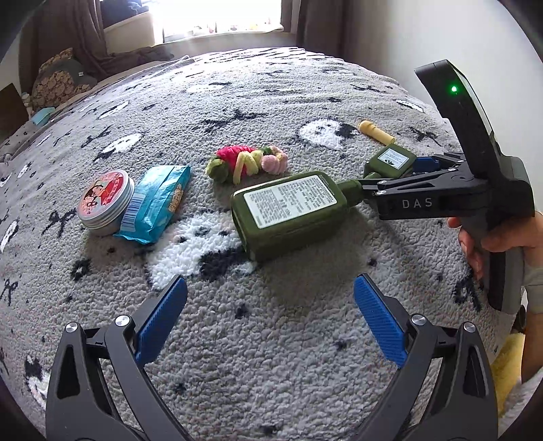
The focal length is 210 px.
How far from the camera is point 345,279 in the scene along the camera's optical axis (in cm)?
13.5

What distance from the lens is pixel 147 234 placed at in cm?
14.1

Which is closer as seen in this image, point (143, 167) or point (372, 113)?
point (143, 167)

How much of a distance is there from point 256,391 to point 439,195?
6.30 inches

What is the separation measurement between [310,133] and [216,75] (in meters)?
0.37

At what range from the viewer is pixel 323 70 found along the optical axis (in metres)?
0.48

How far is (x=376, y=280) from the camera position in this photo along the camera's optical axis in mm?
132

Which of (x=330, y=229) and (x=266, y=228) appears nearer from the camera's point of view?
(x=266, y=228)

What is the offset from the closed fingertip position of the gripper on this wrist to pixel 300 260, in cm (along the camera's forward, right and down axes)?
(1.4, 2.0, -0.5)

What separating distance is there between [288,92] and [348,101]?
0.12 metres

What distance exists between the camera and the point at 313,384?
0.296ft

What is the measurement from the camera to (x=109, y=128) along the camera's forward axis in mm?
292

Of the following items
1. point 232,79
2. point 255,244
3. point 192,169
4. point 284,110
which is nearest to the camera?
point 255,244

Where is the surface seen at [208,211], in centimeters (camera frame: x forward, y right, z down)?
(16.9, -5.3, -0.6)

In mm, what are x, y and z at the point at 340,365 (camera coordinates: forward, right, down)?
(97, 41, 87)

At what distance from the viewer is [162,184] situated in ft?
0.55

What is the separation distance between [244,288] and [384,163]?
169mm

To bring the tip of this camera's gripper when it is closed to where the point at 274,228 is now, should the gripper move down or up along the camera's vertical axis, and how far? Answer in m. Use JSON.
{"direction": "up", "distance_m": 0.028}

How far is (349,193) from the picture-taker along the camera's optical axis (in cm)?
15.9

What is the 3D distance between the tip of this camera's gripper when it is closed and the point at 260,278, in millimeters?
11

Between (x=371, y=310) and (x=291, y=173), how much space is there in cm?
14.7

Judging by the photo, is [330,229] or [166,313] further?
[330,229]

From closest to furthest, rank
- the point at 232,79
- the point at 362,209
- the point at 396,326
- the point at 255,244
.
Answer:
the point at 396,326
the point at 255,244
the point at 362,209
the point at 232,79

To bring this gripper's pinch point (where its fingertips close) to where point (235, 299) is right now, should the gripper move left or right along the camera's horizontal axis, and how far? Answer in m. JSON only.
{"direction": "left", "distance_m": 0.024}

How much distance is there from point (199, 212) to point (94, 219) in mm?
100

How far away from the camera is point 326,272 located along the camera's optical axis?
139 mm

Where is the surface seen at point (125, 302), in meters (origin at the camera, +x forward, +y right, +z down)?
(0.114, -0.106, 0.061)
